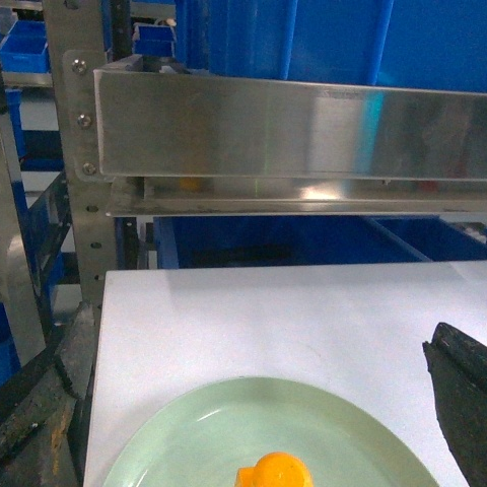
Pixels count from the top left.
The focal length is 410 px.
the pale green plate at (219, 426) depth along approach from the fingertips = 3.4in.
